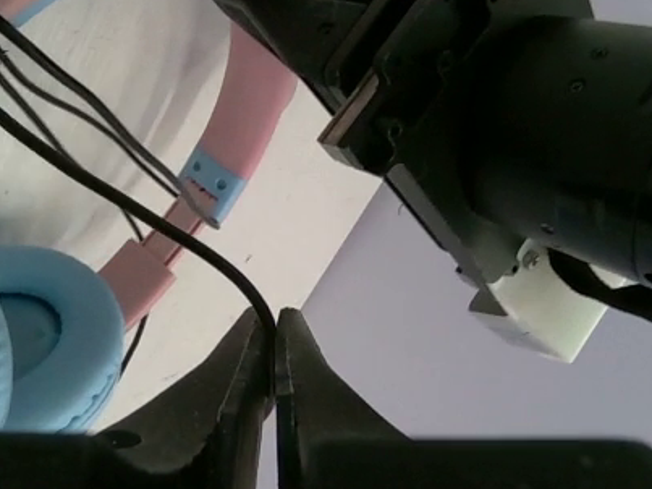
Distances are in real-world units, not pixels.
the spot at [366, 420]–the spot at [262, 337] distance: 7.7 centimetres.
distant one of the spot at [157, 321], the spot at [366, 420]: The spot at [157, 321].
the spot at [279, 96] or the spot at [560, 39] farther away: The spot at [279, 96].
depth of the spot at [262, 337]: 11.0 centimetres.
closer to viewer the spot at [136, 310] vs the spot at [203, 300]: The spot at [136, 310].
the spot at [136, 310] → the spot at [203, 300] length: 22.6 centimetres.
